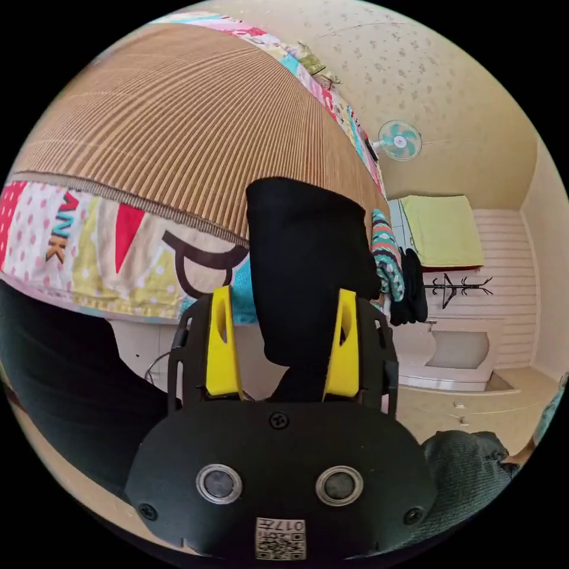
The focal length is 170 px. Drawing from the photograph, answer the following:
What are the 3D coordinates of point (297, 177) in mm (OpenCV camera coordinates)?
(18, -203, 261)

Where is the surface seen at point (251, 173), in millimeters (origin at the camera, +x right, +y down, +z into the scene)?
(-48, -154, 186)

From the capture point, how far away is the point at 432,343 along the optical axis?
1445 millimetres

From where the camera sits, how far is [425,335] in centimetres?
151.0

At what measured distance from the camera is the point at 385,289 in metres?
0.62

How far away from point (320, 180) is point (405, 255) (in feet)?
2.27

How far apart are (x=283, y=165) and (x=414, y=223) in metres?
2.03

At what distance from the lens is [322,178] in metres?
0.33

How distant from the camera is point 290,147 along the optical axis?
25.0 centimetres

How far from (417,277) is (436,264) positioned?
1.25 meters

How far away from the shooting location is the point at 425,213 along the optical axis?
1.47 metres

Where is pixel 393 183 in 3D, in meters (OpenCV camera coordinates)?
(1.247, -1.258, 1.488)

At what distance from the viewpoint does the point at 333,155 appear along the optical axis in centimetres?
40.4

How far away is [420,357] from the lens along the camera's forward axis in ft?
4.97

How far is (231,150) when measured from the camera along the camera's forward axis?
162mm

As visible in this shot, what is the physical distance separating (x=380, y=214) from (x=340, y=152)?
327 mm
